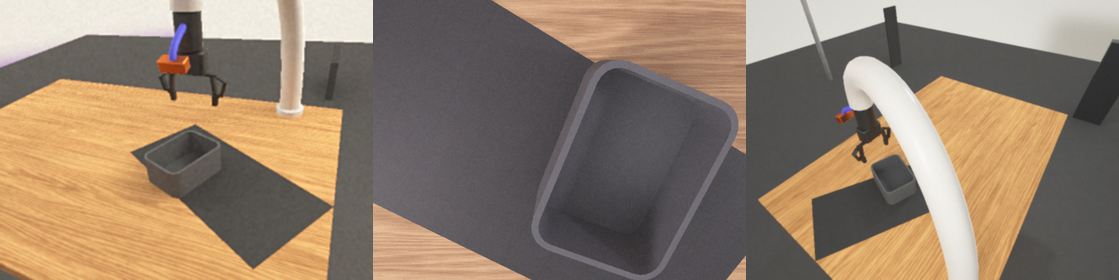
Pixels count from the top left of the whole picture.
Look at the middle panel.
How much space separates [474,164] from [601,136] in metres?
0.14

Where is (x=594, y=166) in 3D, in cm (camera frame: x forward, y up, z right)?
(34.3, -2.8, 3.7)

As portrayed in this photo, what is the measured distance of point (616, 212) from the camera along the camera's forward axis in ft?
1.17

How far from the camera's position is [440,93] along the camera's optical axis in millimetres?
329

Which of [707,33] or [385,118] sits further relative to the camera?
[385,118]

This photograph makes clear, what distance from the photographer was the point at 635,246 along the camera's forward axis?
0.34m

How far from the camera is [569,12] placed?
0.31m

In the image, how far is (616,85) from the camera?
1.056 feet

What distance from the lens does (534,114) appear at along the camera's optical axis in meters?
0.33

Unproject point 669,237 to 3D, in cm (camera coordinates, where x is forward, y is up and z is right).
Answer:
(29.1, -9.0, 10.1)

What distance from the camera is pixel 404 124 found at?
33.7cm

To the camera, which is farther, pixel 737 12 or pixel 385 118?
pixel 385 118

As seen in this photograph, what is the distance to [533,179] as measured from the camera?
13.82 inches

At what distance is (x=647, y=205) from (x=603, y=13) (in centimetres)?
20.9

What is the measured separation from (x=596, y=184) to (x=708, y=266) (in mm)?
173

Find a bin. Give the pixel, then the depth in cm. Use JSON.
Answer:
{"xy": [630, 168], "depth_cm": 34.4}
